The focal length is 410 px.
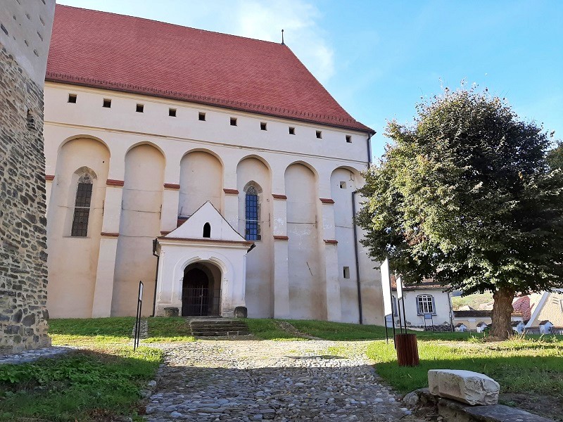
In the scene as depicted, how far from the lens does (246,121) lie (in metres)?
23.9

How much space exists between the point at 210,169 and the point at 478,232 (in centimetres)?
1576

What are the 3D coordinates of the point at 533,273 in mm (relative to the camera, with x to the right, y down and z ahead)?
(6576, 1623, 10758)

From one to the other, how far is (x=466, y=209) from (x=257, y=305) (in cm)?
1363

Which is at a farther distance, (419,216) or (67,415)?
(419,216)

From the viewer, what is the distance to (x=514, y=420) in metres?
3.40

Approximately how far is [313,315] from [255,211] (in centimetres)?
661

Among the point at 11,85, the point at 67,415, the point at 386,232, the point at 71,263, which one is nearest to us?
the point at 67,415

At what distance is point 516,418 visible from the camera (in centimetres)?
344

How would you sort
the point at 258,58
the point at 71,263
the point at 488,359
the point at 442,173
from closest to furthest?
1. the point at 488,359
2. the point at 442,173
3. the point at 71,263
4. the point at 258,58

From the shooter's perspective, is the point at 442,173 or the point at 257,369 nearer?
the point at 257,369

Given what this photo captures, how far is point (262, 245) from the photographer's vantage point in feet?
74.5

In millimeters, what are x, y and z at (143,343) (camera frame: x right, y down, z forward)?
(-3759, 3606, 11219)

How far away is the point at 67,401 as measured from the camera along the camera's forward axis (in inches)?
168

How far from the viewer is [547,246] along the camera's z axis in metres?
11.0

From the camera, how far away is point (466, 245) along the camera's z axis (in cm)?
1083

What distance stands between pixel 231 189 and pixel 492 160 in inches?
547

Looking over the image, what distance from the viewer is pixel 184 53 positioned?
90.3 ft

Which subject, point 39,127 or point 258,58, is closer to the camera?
point 39,127

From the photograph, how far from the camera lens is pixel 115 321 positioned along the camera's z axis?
15.0 meters

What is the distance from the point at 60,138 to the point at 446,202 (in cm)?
1837

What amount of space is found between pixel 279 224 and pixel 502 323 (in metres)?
12.9

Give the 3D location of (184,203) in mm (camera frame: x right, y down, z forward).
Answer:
(-5198, -397, 22172)
